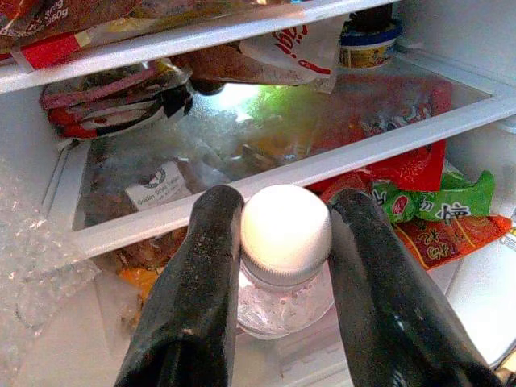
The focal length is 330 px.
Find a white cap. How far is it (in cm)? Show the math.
Position in the image: (285, 231)
Edge pixels: (286, 185), (286, 285)
Apparent size = 285 - 185 = 100 px
Real size ≈ 2.9 cm
Depth = focal length × real size / apparent size = 330 × 2.9 / 100 = 9.6 cm
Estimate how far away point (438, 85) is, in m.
0.33
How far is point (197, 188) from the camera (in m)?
0.28
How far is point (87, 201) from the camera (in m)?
0.24
